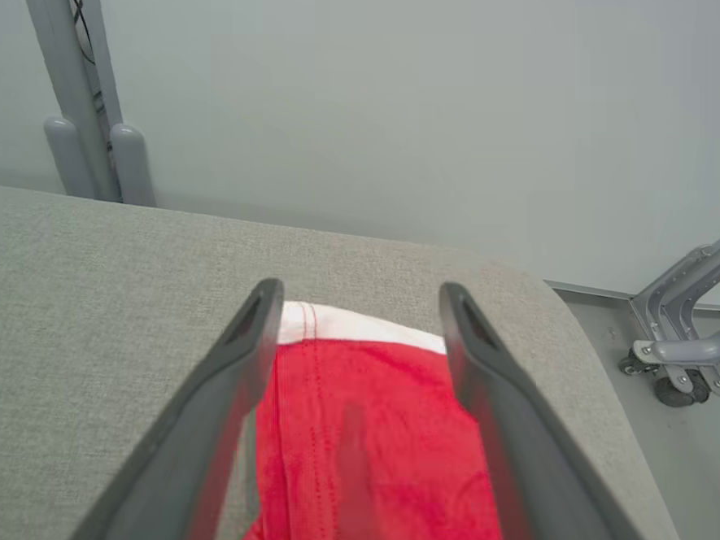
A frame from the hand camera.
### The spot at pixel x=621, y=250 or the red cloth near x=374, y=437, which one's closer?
The red cloth near x=374, y=437, it seems.

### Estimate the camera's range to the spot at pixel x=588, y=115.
Its depth is about 51.3cm.

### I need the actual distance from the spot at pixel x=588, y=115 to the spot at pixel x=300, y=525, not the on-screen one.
About 57.8cm, straight-line.

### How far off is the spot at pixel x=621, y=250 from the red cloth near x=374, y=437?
My estimate is 77.1cm.

